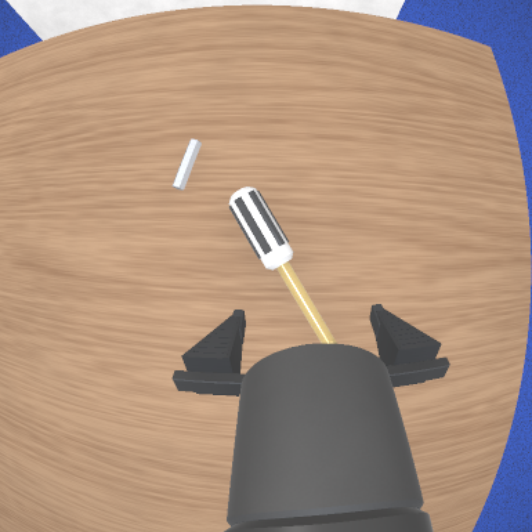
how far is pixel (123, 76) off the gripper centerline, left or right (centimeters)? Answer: I'd say 15.0 centimeters left.
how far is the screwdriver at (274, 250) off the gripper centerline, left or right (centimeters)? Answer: I'd say 1.9 centimeters left.
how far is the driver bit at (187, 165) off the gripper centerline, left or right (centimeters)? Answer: I'd say 7.9 centimeters left.
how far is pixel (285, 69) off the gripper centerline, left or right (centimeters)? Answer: I'd say 1.3 centimeters left.
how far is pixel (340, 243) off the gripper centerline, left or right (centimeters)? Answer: I'd say 2.4 centimeters right.
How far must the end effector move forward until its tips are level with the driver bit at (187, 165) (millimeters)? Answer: Around 67 millimeters forward.
